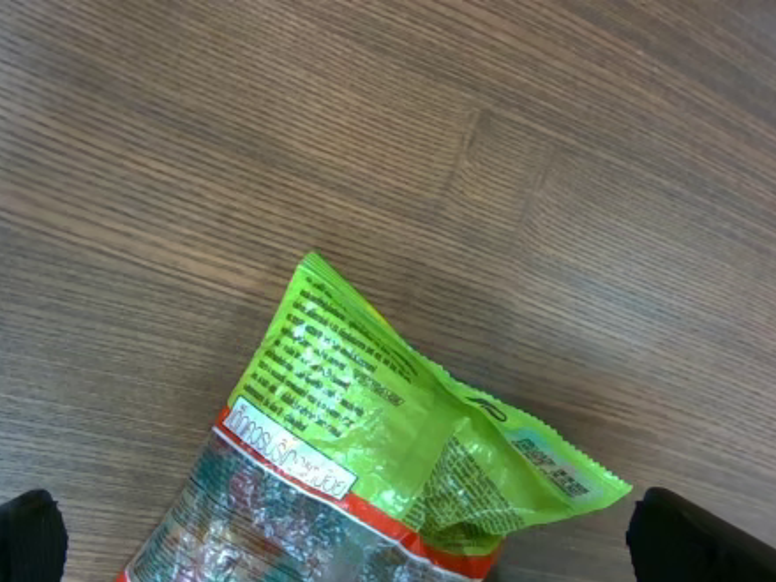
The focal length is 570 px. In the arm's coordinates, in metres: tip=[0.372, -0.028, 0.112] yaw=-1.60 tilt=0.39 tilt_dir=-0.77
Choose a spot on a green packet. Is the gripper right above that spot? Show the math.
Green packet: at (371, 477)
Where the gripper would land: (263, 362)
Offset right in the picture ≈ 0.032 m
Offset up in the picture ≈ -0.034 m
Picture right, in the arm's axes = (cos(yaw), sin(yaw)) = (cos(-1.60), sin(-1.60)) = (-0.029, -1.000)
Picture up, in the arm's axes = (-sin(yaw), cos(yaw)) = (1.000, -0.029)
Move = offset right × picture right + offset up × picture up = 0.032 × (-0.029, -1.000) + (-0.034) × (1.000, -0.029) = (-0.035, -0.031) m
Target = tip + move = (0.372, -0.028) + (-0.035, -0.031) = (0.337, -0.059) m
Distance to move = √((-0.035)² + (-0.031)²) = 0.047 m
Lined up (within 0.02 m)? 0.047 ≥ 0.02, so no
